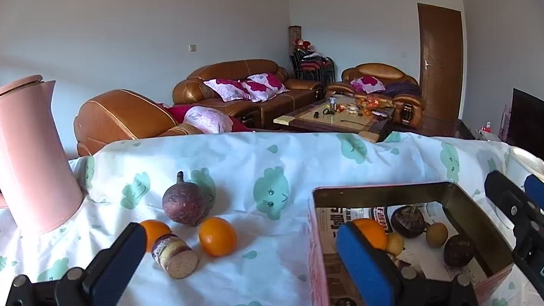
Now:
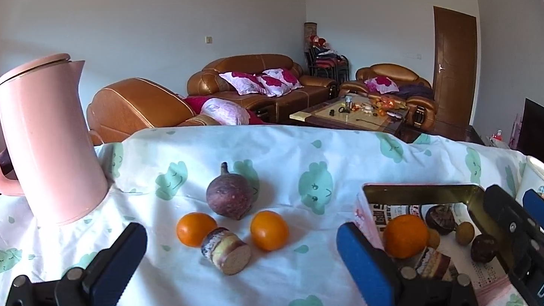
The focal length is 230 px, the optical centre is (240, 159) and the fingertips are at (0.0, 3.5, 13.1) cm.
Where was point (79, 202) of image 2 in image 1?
[56, 213]
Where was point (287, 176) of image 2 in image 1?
[242, 183]
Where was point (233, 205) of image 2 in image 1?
[185, 213]
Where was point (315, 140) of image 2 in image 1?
[271, 145]
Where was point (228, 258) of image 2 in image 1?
[172, 262]
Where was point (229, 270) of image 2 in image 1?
[176, 274]
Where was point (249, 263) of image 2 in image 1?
[197, 268]
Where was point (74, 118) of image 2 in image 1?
[49, 135]
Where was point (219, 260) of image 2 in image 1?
[164, 264]
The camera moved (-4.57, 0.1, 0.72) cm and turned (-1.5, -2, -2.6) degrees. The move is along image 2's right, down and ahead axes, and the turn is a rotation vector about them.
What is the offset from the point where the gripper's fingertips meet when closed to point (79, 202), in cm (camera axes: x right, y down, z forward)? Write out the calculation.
Same point in image 1: (56, 213)
Lens distortion: too large to triangulate
Depth by eye ~ 24.9 cm
Right of the camera ~ -21.7 cm
Down from the camera ~ 5.8 cm
From the fingertips = (right, down, depth) - fingertips = (-21.7, 5.8, 24.9) - (0.0, 3.5, 13.1) = (-21.7, 2.3, 11.8) cm
Would closing now pinch that exact spot? no
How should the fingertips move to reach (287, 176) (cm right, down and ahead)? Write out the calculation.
Same point in image 1: (242, 183)
Lens distortion: small
Without the rotation = (242, 183) rotated by (1.5, 2, 2.6) degrees = (249, 177)
Parallax in x = 249 - 287 = -38 px
Pixels from centre = 249 - 240 = 9 px
Depth = (focal length * move right - pixels from centre * move ahead) / parallax = (230 * (-4.57) - 9 * 0.72) / (-38) = (-1051.1 - 6.48) / (-38) = -1057.58 / (-38) = 27.8 cm
Right of the camera = (x - centre x) * depth / focal length = (287 - 240) * 27.8 / 230 = 5.7 cm
Down from the camera = (y - centre y) * depth / focal length = (176 - 159) * 27.8 / 230 = 2.1 cm
From the fingertips = (right, down, depth) - fingertips = (5.7, 2.1, 27.8) - (0.0, 3.5, 13.1) = (5.7, -1.4, 14.7) cm
Would closing now pinch that exact spot? no
